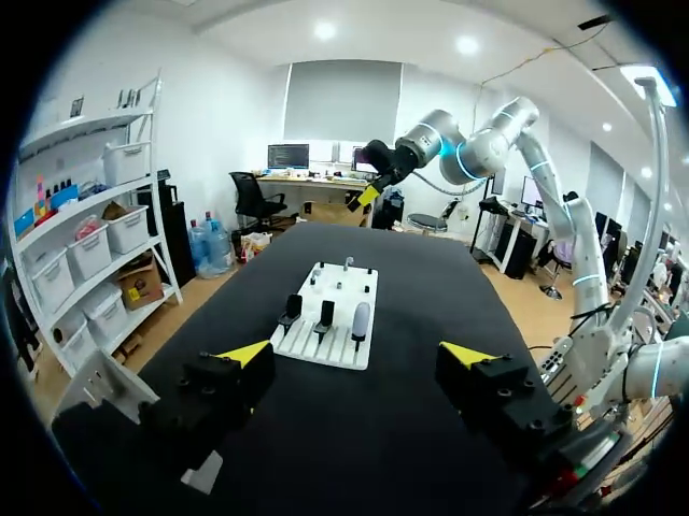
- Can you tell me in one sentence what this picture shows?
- A wide-angle view of a bright lab or office shows a black table with a white board holding a few objects, black-and-yellow gripper fingers in the foreground, a white robot arm on the right and a storage shelf on the left.
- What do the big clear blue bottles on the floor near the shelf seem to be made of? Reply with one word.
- Plastic
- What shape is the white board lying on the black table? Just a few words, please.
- Rectangular with rounded corners
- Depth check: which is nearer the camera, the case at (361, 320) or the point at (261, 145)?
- That would be the case at (361, 320).
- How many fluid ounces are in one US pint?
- There are 16 US fluid ounces in one US pint.
